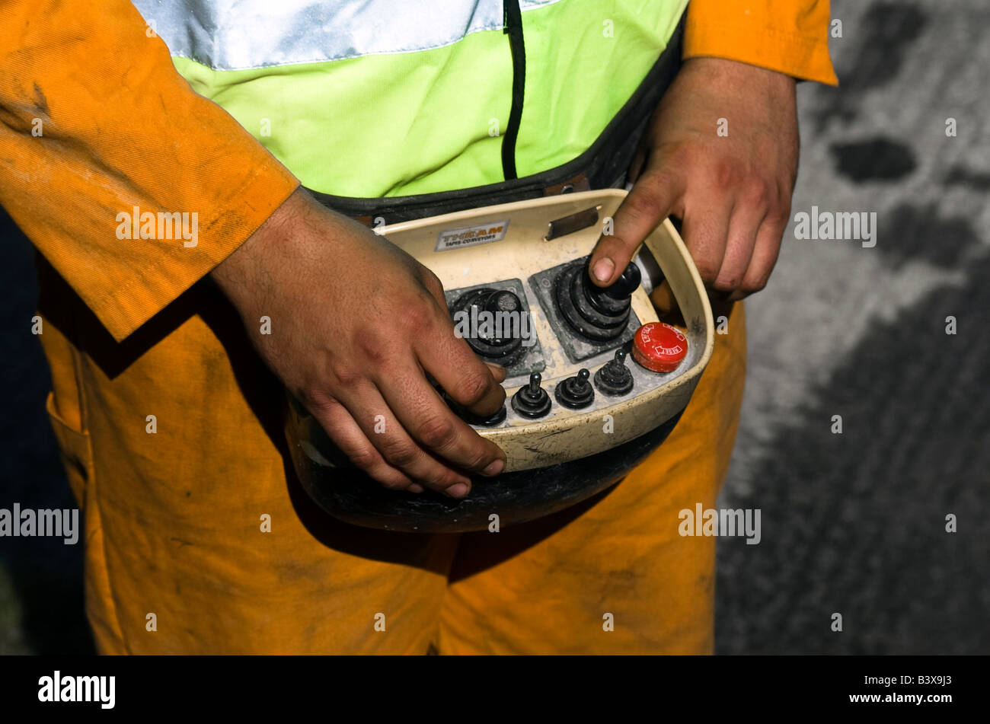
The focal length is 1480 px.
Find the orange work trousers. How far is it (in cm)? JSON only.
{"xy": [323, 574], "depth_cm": 80.9}
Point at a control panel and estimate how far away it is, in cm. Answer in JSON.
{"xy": [566, 323], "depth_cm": 74.7}
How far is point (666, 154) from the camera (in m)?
0.770
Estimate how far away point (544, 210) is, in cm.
72.7
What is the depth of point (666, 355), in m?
0.723
